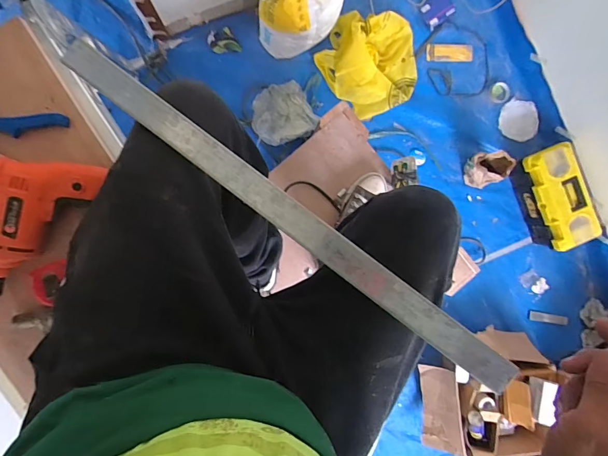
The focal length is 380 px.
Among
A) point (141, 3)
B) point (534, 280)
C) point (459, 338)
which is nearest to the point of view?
point (459, 338)

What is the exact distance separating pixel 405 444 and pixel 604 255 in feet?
3.69

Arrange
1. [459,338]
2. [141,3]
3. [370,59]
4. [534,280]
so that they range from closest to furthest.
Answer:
[459,338] < [141,3] < [370,59] < [534,280]

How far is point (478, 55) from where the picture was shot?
1565mm

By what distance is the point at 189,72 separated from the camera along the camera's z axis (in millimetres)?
1474

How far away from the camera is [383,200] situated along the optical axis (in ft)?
1.46

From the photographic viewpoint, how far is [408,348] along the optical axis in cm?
44.9

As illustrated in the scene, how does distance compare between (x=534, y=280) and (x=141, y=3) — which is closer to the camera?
(x=141, y=3)

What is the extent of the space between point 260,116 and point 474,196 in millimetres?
950

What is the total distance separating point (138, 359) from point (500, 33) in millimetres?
1768

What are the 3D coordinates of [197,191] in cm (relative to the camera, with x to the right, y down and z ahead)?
(-12.6, -4.2, 44.3)

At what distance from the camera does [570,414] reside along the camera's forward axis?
0.30 meters

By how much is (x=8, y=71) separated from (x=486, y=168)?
4.721 feet

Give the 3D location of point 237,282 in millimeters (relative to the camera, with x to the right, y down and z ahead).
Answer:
(-82, 66, 459)

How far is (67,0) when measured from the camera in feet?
4.54

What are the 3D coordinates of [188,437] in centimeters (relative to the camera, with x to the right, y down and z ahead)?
(-9.3, 16.9, 30.3)

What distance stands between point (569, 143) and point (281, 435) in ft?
5.32

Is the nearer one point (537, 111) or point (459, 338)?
point (459, 338)

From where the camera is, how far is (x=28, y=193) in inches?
19.37

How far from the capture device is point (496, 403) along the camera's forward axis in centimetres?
137.0

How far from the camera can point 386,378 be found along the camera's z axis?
44.8cm

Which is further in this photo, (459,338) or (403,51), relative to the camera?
(403,51)

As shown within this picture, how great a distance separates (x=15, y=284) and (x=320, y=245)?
1.533 feet
